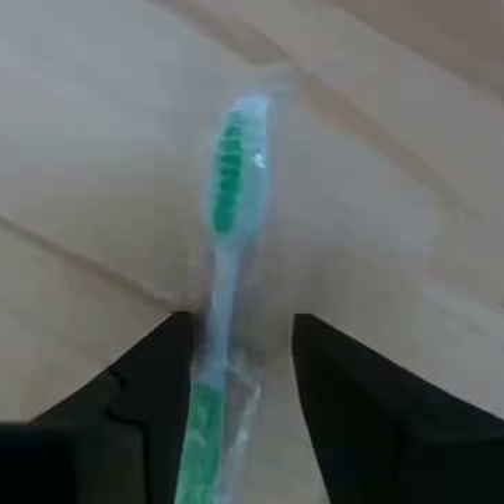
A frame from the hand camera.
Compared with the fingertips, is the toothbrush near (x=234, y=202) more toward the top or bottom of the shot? Top.
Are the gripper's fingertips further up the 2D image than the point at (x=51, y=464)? Yes.
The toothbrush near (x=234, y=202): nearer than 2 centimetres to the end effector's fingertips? No.
